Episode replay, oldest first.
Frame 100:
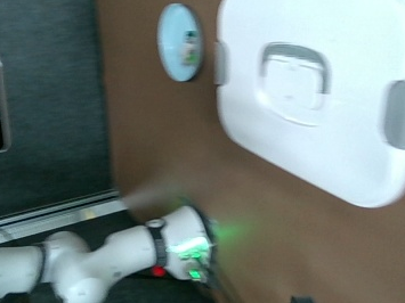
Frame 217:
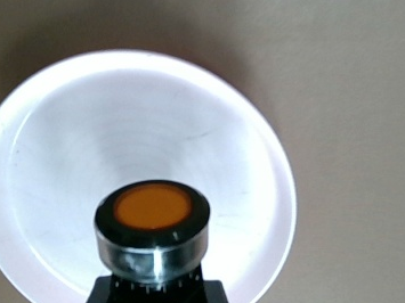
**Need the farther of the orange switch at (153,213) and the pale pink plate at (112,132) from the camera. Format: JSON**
{"answer": "pale pink plate"}

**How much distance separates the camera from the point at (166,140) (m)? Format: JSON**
{"answer_m": 0.25}

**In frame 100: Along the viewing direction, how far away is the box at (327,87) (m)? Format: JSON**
{"answer_m": 0.50}

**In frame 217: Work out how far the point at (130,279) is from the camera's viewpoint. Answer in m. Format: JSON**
{"answer_m": 0.13}

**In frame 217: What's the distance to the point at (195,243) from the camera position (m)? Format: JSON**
{"answer_m": 0.13}

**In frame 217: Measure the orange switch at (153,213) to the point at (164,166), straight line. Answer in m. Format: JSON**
{"answer_m": 0.12}

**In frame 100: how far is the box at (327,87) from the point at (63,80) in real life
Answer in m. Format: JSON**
{"answer_m": 1.34}

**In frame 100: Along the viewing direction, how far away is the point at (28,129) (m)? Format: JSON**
{"answer_m": 1.64}

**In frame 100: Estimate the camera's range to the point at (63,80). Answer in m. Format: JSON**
{"answer_m": 1.64}

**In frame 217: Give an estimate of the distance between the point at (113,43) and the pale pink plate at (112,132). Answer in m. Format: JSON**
{"answer_m": 0.05}

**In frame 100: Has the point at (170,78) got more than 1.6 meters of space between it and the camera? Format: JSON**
{"answer": false}

